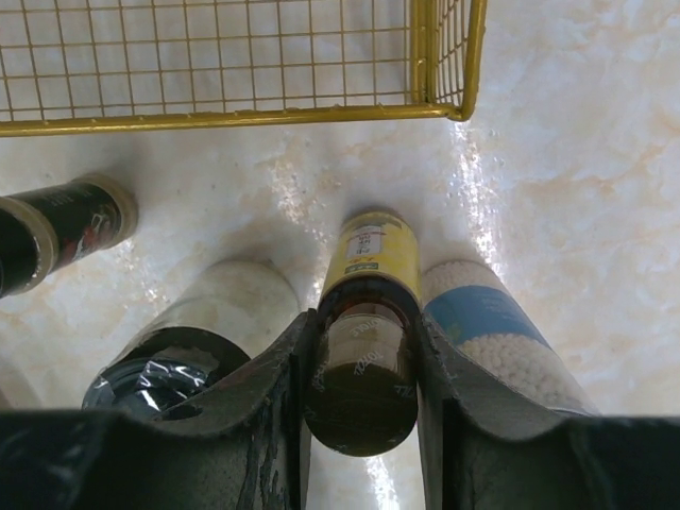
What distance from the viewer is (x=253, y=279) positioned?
0.247 m

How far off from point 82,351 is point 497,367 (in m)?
0.252

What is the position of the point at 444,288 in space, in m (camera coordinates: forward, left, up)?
(0.231, -0.054, -0.017)

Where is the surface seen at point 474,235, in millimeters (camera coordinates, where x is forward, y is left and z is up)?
(254, -76, 11)

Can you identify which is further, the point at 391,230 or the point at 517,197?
the point at 517,197

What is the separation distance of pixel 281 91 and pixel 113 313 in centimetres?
16.3

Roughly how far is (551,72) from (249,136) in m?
0.160

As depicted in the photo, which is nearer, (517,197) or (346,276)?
(346,276)

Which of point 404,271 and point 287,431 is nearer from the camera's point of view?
point 287,431

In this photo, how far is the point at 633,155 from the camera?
23.5cm

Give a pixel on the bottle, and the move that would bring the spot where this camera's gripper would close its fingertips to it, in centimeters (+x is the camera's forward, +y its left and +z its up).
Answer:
[370,256], offset (1.6, -0.2, 2.1)

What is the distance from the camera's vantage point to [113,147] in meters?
0.254

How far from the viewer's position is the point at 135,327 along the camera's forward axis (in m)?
0.284

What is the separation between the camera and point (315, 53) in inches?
9.13

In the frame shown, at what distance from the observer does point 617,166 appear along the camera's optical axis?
0.778ft

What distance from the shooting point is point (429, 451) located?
0.114 metres

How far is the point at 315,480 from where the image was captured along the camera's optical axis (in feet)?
1.018

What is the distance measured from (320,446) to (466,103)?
0.821ft
